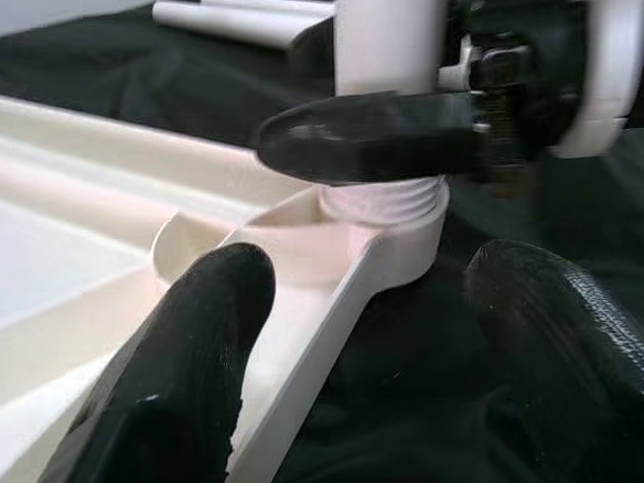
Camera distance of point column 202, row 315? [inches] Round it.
3 in
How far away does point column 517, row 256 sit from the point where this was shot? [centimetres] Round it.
8 cm
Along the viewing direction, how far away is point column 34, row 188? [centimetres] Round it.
27 cm
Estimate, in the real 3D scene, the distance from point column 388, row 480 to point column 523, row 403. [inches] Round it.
4 in
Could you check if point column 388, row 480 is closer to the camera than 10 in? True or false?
true
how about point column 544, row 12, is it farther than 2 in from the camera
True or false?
true
